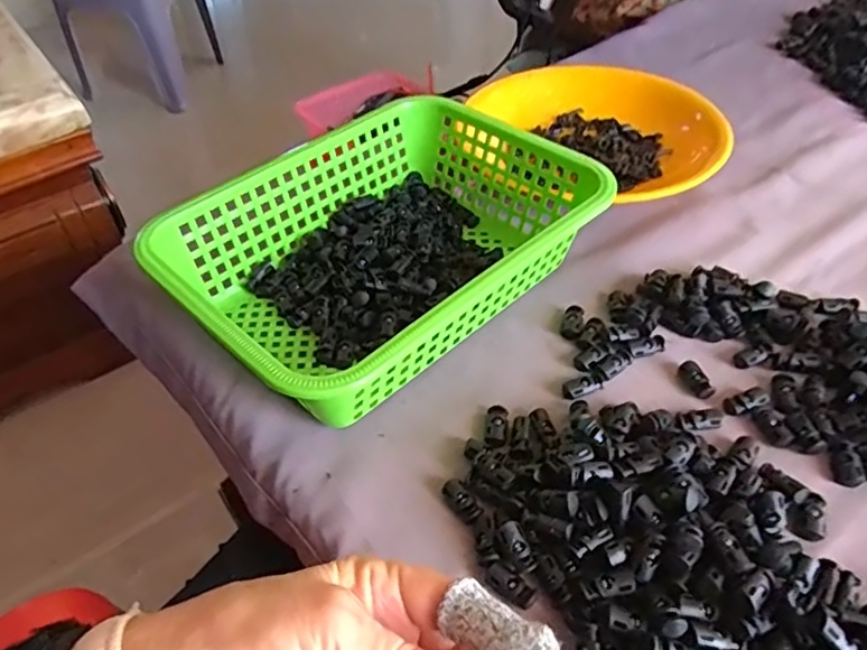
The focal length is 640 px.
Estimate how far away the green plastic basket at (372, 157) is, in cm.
47.4
